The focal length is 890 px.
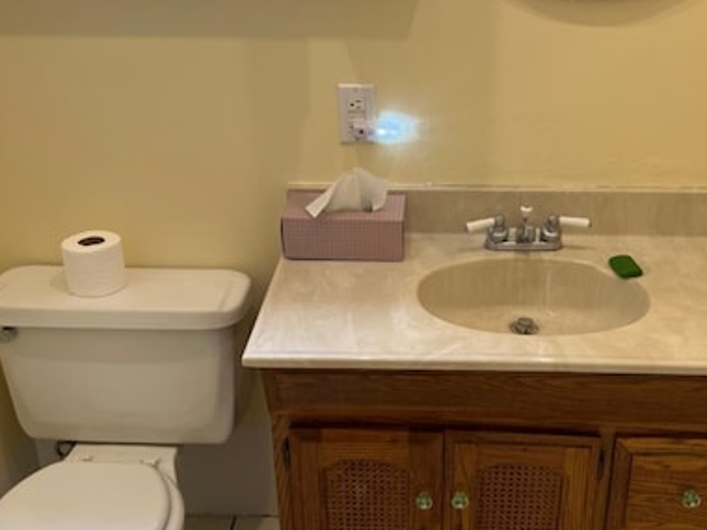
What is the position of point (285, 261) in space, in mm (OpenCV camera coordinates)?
(-129, -7, 1707)

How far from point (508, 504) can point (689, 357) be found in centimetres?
43

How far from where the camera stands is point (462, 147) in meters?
1.72

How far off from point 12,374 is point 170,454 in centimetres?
34

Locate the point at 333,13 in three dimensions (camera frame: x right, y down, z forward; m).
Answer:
(-0.03, -0.46, 1.63)

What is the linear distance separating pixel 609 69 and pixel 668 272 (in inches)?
15.4

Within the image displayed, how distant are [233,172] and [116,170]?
23 cm

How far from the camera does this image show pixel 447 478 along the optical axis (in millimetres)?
1547

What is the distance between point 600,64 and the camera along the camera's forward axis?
1621 millimetres

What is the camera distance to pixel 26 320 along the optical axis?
1.71 metres

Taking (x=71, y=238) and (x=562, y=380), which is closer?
(x=562, y=380)

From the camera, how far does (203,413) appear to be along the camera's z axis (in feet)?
5.88

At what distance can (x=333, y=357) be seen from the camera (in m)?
1.41

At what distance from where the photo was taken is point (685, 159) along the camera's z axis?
168 centimetres

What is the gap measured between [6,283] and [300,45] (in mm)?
739

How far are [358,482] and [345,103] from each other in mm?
704

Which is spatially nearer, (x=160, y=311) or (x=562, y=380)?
(x=562, y=380)

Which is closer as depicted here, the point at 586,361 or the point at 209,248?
the point at 586,361

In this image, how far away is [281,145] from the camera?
175 centimetres

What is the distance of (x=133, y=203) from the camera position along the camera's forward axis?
1.82m

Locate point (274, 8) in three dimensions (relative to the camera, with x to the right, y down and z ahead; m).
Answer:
(-0.14, -0.47, 1.63)
